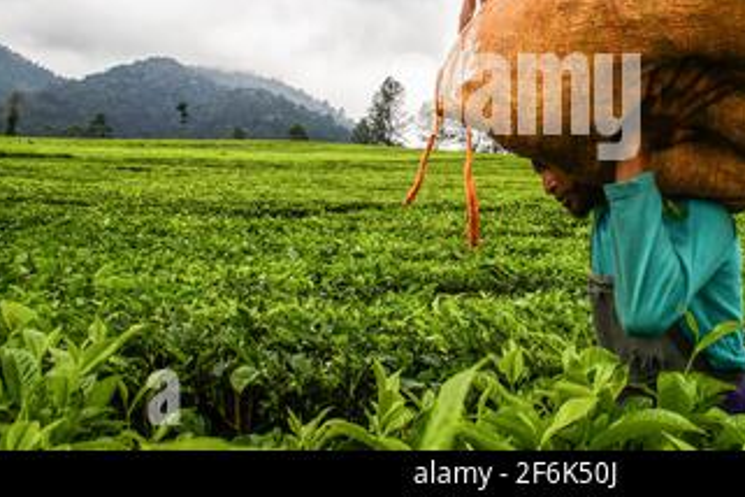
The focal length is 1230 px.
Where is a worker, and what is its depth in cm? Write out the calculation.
Pixel: (660, 277)
Edge pixels: (539, 161), (743, 412)
Span in pixels = sqrt((743 - 539)^2 + (412 - 161)^2) = 323 px
True span ≈ 83.9 cm
Depth = focal length * true span / span in pixels = 1230 * 83.9 / 323 = 319.5 cm
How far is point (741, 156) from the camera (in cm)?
327.7
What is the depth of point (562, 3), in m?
3.084
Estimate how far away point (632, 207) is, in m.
3.056
